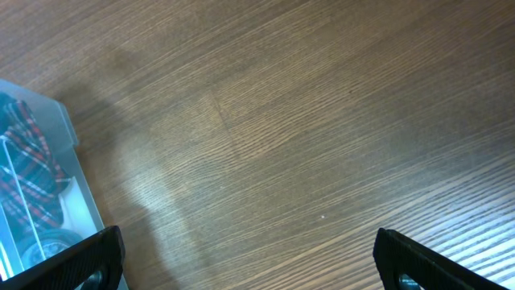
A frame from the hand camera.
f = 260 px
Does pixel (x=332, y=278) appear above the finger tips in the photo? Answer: no
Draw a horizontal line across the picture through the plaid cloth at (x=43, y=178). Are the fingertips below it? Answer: yes
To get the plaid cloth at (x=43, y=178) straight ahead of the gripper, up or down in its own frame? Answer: down
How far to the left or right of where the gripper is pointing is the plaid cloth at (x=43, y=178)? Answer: 0.229 m left
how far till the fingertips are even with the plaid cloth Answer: 0.165 m
